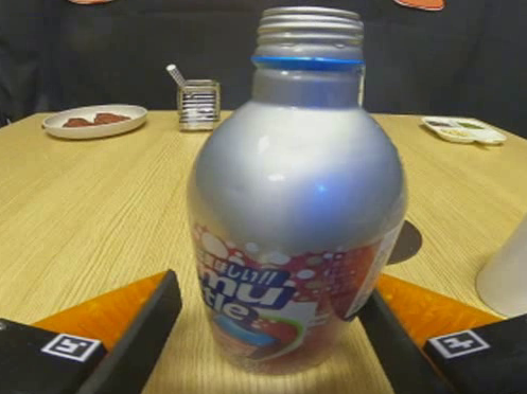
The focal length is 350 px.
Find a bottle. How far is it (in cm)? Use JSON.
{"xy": [296, 217], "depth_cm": 8.4}
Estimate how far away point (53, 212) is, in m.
0.276
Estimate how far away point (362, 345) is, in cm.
14.7
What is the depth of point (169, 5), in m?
0.688
